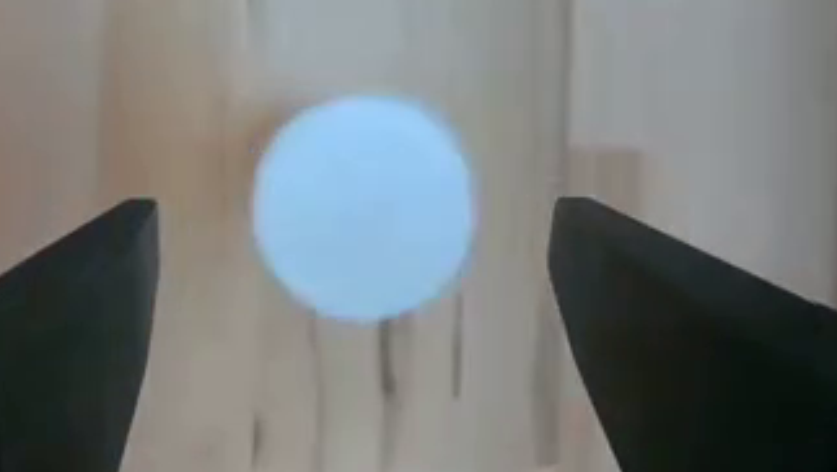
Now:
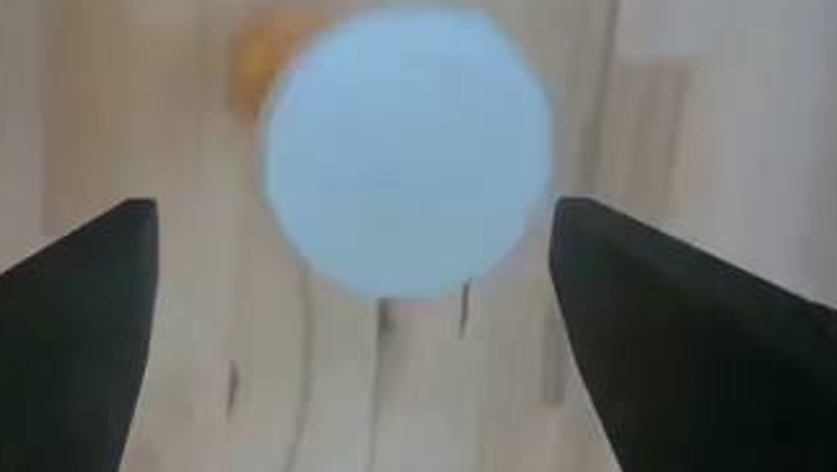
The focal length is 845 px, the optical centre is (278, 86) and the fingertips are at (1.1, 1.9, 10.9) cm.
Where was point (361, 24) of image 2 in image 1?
[329, 107]
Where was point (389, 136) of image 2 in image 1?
[350, 190]
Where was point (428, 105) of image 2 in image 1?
[379, 167]
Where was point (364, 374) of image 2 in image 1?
[371, 436]
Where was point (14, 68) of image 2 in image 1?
[74, 166]
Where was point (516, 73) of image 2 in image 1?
[444, 147]
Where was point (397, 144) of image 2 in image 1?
[356, 197]
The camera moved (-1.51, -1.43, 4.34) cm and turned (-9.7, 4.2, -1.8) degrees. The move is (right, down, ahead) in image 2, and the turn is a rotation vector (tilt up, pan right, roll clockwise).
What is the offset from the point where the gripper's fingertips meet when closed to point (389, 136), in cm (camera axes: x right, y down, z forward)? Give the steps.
In image 1: (350, 190)
Lens distortion: small
Without the rotation = (350, 190) rotated by (9.7, -4.2, 1.8) degrees = (286, 47)
Disparity in x = 286 - 389 = -103 px
Pixels from centre = 286 - 278 = 8 px
Depth = (focal length * move right - pixels from centre * move ahead) / disparity = (845 * (-1.51) - 8 * 4.34) / (-103) = (-1275.95 - 34.72) / (-103) = -1310.67 / (-103) = 12.7 cm
Right of the camera = (x - centre x) * depth / focal length = (389 - 278) * 12.7 / 845 = 1.7 cm
Down from the camera = (y - centre y) * depth / focal length = (136 - 86) * 12.7 / 845 = 0.8 cm
From the fingertips = (right, down, depth) - fingertips = (1.7, 0.8, 12.7) - (1.1, 1.9, 10.9) = (0.6, -1.1, 1.8) cm
Is that point where the fingertips would close? no
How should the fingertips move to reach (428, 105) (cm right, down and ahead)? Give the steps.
In image 1: (379, 167)
Lens distortion: small
Without the rotation = (379, 167) rotated by (9.7, -4.2, 1.8) degrees = (316, 26)
Disparity in x = 316 - 428 = -112 px
Pixels from centre = 316 - 278 = 38 px
Depth = (focal length * move right - pixels from centre * move ahead) / disparity = (845 * (-1.51) - 38 * 4.34) / (-112) = (-1275.95 - 164.92) / (-112) = -1440.87 / (-112) = 12.9 cm
Right of the camera = (x - centre x) * depth / focal length = (428 - 278) * 12.9 / 845 = 2.3 cm
Down from the camera = (y - centre y) * depth / focal length = (105 - 86) * 12.9 / 845 = 0.3 cm
From the fingertips = (right, down, depth) - fingertips = (2.3, 0.3, 12.9) - (1.1, 1.9, 10.9) = (1.2, -1.6, 2.0) cm
Is that point where the fingertips would close? no
